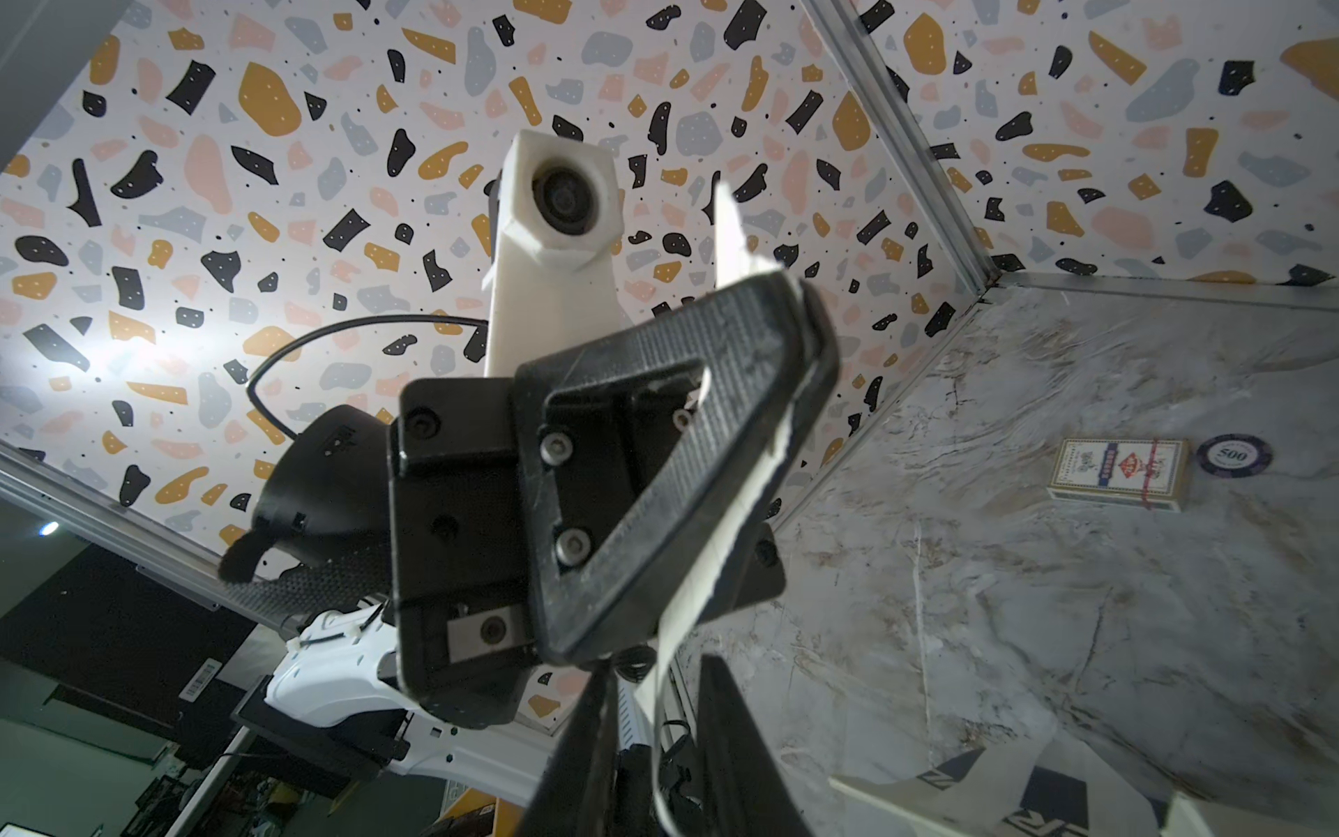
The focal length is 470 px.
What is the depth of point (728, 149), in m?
0.623
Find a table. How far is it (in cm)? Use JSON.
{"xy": [1086, 653], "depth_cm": 37.7}
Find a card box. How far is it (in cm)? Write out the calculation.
Pixel: (1120, 476)
Edges: (1113, 499), (1121, 438)
Apparent size = √((1121 − 1113)² + (499 − 438)²) = 62 px
Physical size ≈ 5.8 cm
Distance = focal length × physical size / apparent size = 470 × 5.8 / 62 = 44.0 cm
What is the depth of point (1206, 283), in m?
0.489
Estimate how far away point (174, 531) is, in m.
0.596
